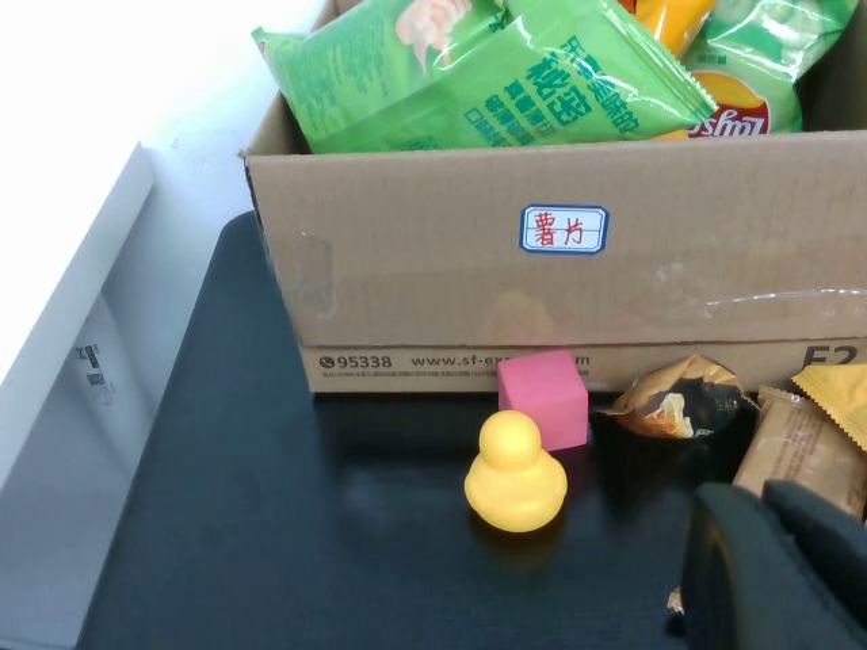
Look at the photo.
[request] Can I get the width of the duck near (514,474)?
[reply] 4.4 centimeters
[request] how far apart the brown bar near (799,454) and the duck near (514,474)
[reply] 12.4 centimeters
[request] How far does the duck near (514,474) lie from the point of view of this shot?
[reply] 36.8 centimeters
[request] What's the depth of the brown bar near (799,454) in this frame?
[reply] 36.0 centimeters
